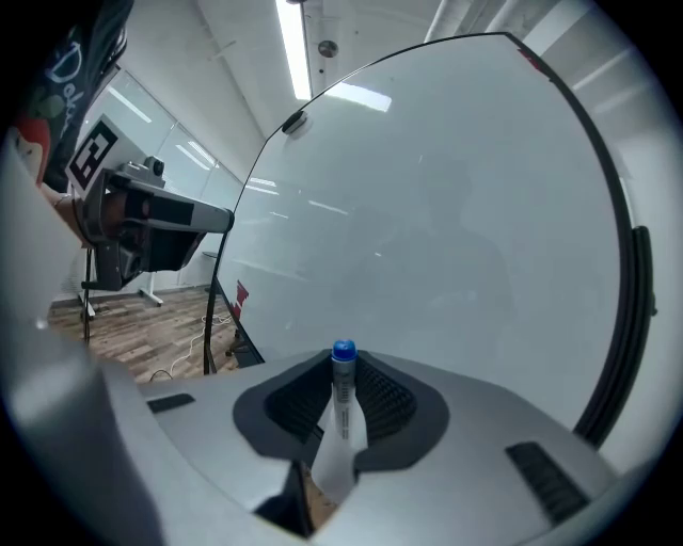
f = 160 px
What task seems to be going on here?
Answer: Using a marker at a whiteboard
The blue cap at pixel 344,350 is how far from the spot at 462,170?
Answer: I get 198 millimeters.
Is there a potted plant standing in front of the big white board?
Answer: No, there isn't one
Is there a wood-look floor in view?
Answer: Yes, part of a wood-look floor shows at the left.
